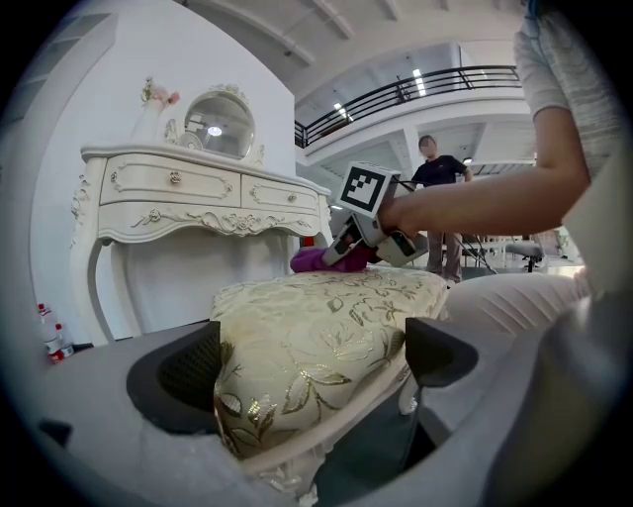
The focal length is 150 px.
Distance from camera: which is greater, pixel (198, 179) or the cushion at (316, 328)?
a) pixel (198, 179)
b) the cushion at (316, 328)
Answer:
a
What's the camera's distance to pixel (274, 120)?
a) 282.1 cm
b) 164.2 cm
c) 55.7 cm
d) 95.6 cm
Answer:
d
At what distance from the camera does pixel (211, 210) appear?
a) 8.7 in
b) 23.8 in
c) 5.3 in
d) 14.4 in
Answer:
d
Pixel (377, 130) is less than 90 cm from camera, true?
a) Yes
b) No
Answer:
b
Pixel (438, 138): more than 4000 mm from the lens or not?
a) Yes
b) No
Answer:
b
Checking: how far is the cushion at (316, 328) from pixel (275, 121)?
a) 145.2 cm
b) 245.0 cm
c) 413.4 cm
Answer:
a
